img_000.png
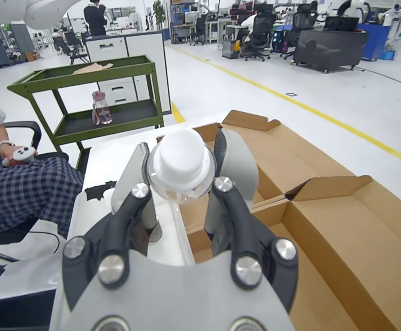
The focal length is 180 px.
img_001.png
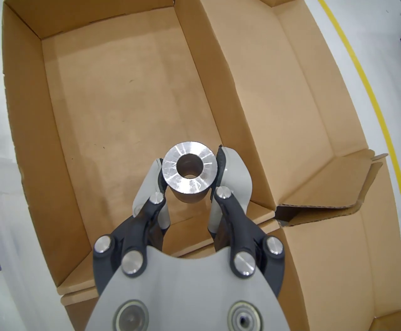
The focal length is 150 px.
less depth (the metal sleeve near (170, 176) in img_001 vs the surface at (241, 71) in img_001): metal sleeve near (170, 176) in img_001
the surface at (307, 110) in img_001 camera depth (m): 0.22
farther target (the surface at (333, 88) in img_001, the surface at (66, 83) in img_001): surface at (333, 88) in img_001
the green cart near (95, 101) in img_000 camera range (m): 1.11
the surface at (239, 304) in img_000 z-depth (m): 0.06
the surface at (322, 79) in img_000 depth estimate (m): 2.92
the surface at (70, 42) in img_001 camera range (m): 0.20
